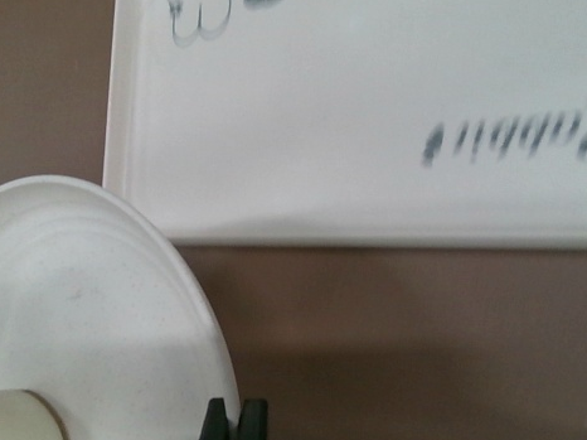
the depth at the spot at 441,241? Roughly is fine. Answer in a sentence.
The spot at 441,241 lies at roughly 213 mm from the camera.

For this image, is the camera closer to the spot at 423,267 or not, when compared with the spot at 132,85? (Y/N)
Y

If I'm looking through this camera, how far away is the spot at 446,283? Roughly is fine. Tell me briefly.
The scene depth at the spot at 446,283 is 214 mm.

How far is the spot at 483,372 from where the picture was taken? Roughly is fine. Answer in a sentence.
The photo places the spot at 483,372 at a depth of 205 mm.

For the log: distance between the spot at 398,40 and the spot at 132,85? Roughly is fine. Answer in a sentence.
Taking depth into account, the spot at 398,40 and the spot at 132,85 are 161 mm apart.

